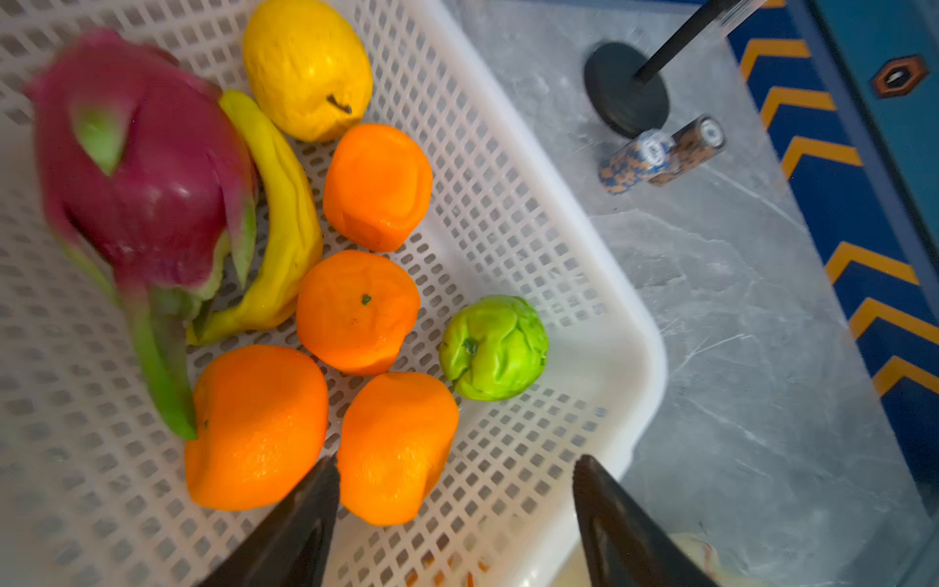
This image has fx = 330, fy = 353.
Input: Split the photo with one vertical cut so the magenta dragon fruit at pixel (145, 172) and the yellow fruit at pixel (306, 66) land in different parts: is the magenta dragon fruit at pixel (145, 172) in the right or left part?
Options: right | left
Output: left
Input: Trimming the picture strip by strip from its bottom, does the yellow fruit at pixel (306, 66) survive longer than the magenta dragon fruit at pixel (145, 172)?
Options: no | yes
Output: yes
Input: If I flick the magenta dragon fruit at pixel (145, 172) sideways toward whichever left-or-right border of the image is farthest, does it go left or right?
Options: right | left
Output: right
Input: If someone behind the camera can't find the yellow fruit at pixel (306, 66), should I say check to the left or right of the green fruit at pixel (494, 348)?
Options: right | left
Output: left
